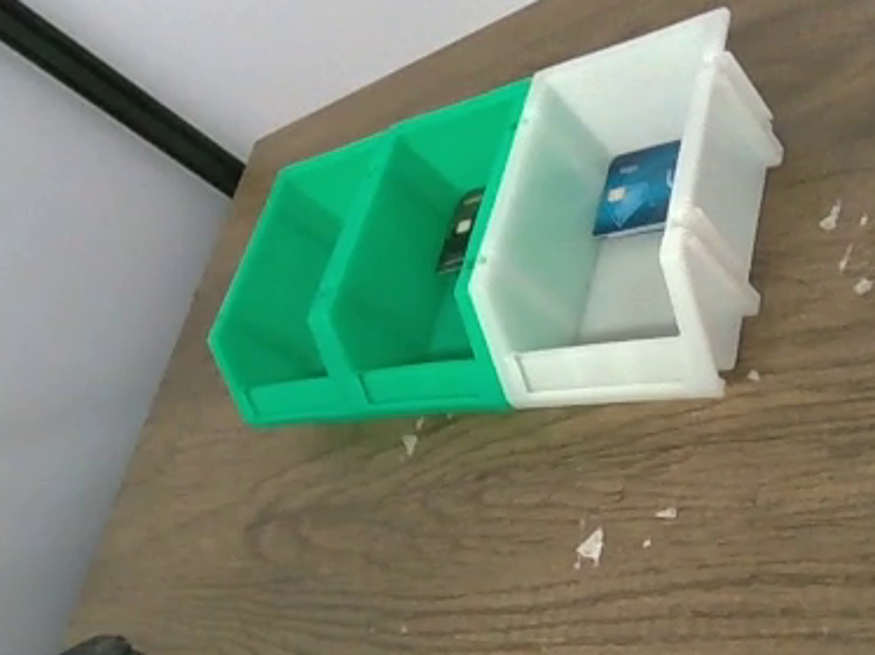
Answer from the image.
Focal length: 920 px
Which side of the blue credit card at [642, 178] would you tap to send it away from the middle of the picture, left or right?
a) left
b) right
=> a)
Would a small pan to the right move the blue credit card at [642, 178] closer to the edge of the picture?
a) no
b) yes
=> a)
